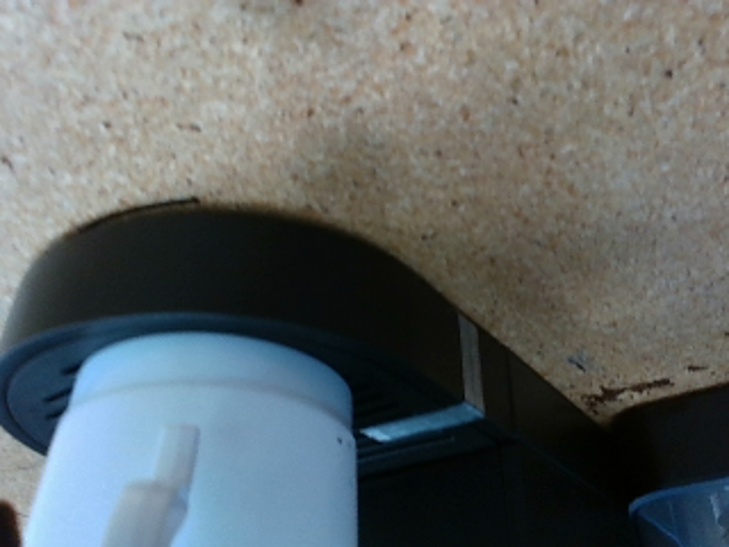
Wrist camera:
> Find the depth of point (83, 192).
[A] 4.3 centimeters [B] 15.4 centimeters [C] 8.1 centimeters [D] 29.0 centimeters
B
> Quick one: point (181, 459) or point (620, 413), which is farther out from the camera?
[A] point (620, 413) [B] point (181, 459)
A
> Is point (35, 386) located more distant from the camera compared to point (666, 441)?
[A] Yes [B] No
B
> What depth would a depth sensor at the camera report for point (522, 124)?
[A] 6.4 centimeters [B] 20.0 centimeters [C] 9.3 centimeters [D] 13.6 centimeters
D
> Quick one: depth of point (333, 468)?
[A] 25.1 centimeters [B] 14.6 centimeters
B
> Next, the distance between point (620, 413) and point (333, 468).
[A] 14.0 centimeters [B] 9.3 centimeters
A
